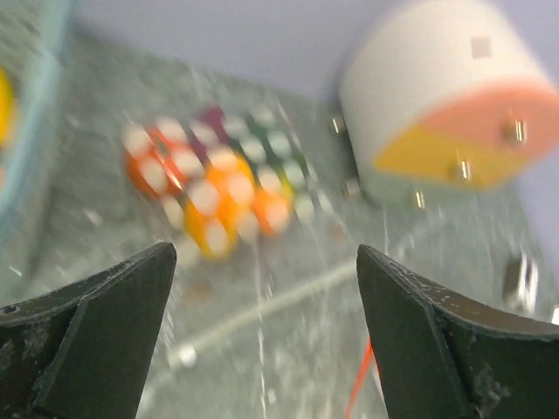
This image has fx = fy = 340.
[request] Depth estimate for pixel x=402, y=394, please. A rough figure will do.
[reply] Approximately 10 cm.
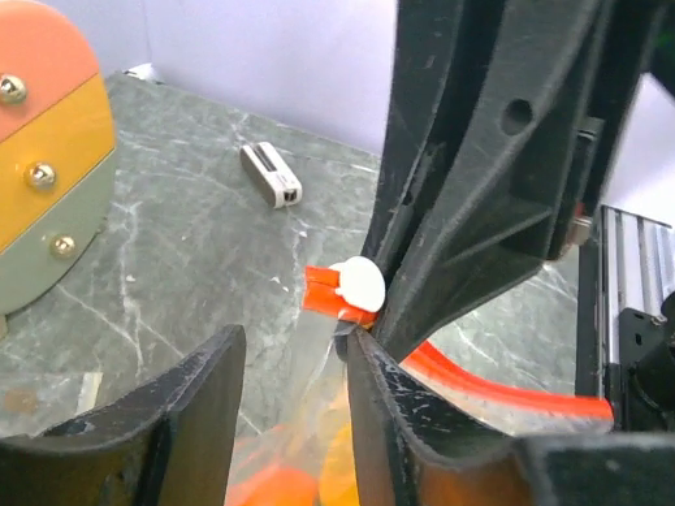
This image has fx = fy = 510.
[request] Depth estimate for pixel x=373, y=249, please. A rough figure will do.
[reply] Approximately 15 cm.
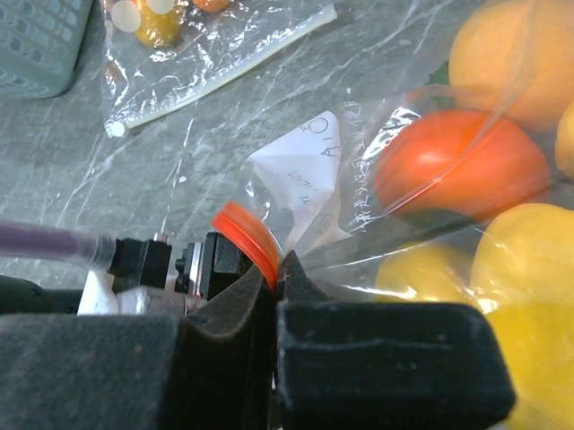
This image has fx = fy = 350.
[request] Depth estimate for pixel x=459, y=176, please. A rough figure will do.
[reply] Approximately 18 cm.
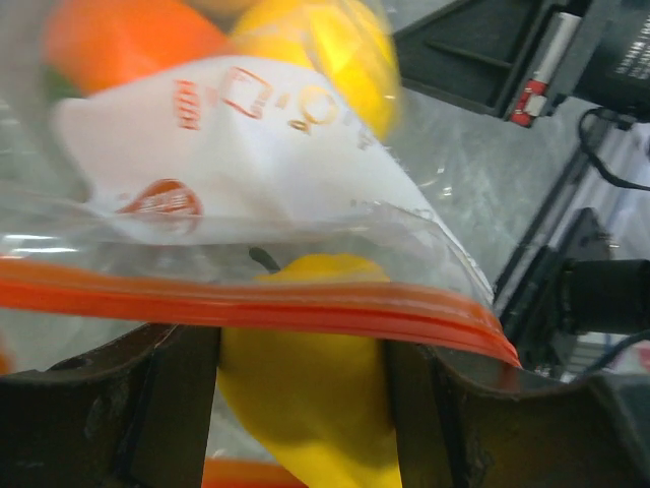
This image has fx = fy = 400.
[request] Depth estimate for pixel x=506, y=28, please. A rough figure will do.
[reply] Approximately 19 cm.
